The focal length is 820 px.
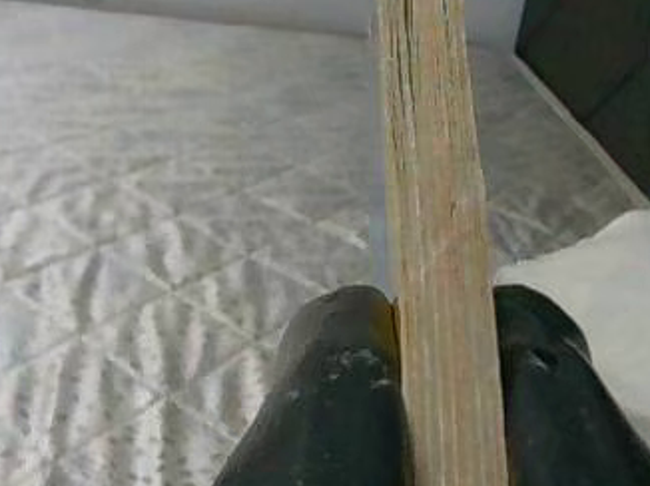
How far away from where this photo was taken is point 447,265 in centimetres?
7.5

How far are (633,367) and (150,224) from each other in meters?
0.465

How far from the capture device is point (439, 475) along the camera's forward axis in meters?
0.065

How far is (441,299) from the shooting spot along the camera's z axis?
7.3cm

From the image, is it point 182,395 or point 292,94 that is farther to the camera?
point 292,94

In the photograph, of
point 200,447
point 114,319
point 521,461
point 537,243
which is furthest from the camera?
point 537,243

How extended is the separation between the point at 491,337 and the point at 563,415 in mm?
10

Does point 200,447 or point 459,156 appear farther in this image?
point 200,447

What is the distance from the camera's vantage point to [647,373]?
51.2cm

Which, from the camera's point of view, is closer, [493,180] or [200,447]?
[200,447]

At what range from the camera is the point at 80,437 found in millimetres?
552

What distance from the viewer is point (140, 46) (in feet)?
3.794

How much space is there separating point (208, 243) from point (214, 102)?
32.3 centimetres

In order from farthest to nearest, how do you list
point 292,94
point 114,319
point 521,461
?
1. point 292,94
2. point 114,319
3. point 521,461

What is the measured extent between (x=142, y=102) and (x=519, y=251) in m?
0.493

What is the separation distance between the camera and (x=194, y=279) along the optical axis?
71.9 cm

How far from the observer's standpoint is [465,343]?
0.233ft

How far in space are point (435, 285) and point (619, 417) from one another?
20 millimetres

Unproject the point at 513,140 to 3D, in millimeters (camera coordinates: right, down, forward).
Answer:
(248, -135, 1056)

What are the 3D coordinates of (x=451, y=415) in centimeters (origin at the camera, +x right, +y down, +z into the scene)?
(1.1, 1.5, 6.8)

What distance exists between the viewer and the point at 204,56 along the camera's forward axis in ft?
3.808

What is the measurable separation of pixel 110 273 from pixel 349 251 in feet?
0.739

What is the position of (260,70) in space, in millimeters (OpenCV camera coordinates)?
(-89, -240, 1146)
